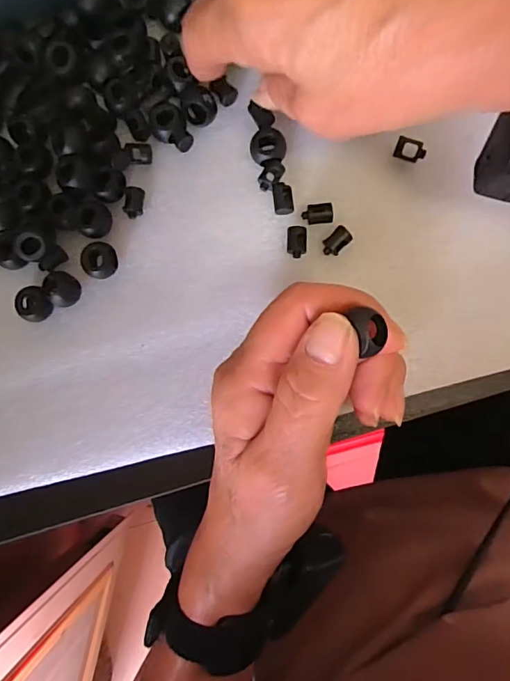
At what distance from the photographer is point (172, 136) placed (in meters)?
0.240

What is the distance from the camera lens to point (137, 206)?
244 millimetres

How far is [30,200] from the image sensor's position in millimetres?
237

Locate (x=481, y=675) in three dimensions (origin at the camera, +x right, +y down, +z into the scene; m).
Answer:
(0.103, 0.153, 0.214)

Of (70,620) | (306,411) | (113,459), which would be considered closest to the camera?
(306,411)

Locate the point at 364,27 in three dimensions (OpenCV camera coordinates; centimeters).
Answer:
(3.2, -9.1, 14.4)

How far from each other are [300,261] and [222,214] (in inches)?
1.83

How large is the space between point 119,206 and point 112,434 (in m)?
0.115

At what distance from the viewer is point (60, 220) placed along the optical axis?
0.785ft

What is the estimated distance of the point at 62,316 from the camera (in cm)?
24.3

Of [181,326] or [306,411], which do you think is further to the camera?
[181,326]

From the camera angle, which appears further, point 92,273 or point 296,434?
point 92,273

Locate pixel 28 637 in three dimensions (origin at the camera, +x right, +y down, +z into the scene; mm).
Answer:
(-265, 348, 546)

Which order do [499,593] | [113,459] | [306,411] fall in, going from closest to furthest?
[306,411] → [113,459] → [499,593]

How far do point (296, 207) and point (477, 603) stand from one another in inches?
9.65

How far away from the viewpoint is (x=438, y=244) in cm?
23.9

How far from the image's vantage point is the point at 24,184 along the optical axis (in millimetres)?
237

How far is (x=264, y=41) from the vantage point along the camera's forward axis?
0.161m

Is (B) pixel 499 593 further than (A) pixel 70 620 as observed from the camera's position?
No

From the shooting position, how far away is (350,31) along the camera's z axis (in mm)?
147

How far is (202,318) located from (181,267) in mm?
28

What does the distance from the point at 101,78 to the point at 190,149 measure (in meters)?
0.054

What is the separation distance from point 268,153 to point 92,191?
0.288ft
